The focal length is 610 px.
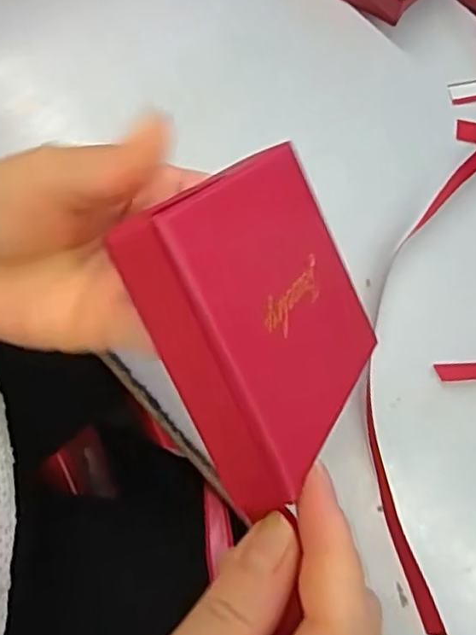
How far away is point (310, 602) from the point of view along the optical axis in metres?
0.171

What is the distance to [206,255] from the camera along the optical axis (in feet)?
0.555

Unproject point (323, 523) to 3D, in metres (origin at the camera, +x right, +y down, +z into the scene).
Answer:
(0.025, 0.054, 0.179)

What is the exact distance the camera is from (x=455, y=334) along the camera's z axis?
14.00 inches

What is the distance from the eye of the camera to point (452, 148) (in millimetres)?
371

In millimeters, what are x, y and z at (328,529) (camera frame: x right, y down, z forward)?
(26, 55, 178)

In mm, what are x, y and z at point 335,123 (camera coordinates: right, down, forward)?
(67, -132, 387)

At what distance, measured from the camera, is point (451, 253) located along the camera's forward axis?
0.360 metres

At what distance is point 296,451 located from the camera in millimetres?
184

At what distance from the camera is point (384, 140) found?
380 mm

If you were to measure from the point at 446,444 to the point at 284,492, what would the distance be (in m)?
0.199

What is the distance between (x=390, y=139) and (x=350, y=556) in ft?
0.929

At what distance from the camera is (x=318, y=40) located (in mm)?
388

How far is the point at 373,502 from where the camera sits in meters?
0.344

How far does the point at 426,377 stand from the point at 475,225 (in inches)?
3.88
